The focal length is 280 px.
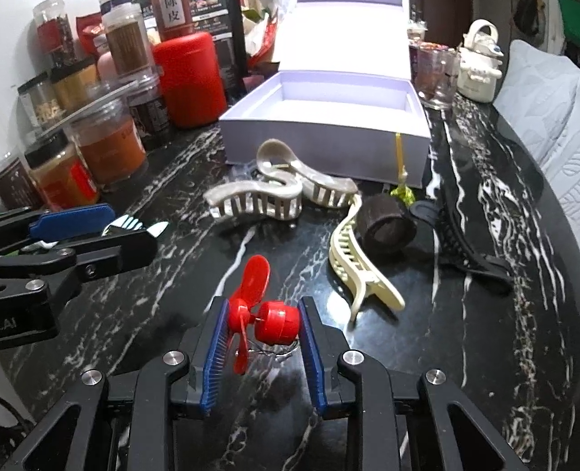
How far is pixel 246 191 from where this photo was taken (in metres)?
0.215

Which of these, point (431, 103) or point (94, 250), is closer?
point (94, 250)

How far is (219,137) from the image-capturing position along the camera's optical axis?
0.373 metres

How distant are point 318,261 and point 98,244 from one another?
15.2 cm

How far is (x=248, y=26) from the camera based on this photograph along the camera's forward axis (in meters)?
0.452

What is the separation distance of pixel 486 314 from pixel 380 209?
0.114m

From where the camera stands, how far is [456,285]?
0.598 ft

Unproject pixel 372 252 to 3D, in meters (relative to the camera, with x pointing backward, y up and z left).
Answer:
(-0.205, -0.013, -0.063)

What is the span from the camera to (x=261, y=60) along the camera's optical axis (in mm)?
446

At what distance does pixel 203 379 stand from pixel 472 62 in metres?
0.675

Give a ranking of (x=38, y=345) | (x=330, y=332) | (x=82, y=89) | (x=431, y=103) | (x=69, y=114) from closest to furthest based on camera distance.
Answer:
(x=330, y=332) < (x=38, y=345) < (x=69, y=114) < (x=82, y=89) < (x=431, y=103)

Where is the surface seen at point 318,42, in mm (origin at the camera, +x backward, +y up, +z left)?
(-406, 341, -59)

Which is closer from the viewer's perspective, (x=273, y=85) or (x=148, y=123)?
(x=148, y=123)

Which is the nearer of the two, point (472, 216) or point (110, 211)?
point (110, 211)

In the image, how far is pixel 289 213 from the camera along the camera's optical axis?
23.1 cm

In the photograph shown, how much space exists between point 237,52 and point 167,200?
1.135ft

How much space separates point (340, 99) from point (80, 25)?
0.491 m

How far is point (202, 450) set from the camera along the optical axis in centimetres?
11.6

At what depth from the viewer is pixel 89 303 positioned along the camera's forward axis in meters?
0.186

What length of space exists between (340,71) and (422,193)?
0.858ft

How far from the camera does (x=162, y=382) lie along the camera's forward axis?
6.4 centimetres

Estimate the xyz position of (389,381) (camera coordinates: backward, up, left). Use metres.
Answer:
(-0.068, -0.041, -0.029)

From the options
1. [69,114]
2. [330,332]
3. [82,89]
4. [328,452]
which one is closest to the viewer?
[330,332]
